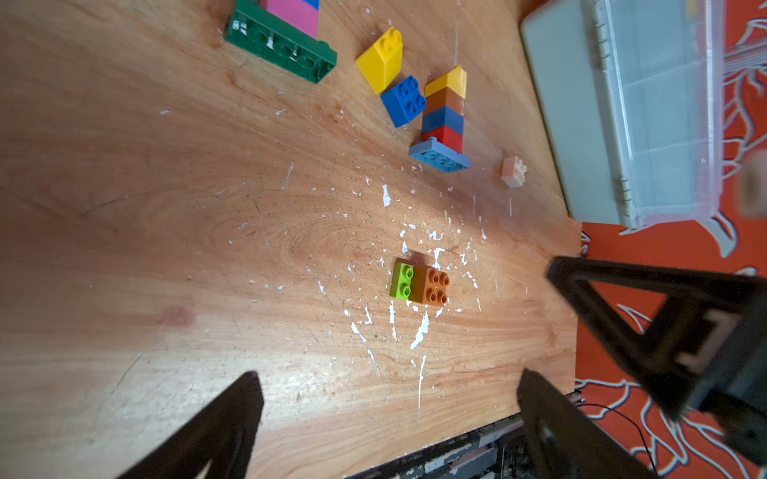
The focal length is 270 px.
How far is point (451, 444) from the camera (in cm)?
31.5
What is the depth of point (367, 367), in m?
0.237
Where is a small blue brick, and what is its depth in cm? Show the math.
Position in the image: (403, 100)
Edge pixels: (387, 110), (420, 94)
Size in the image = √((420 - 387)² + (110 - 94)²) = 37 px
True size ≈ 3.5 cm
Distance = focal length · true size / size in the image = 270 · 3.5 / 37 = 25.5 cm
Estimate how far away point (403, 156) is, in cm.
27.1
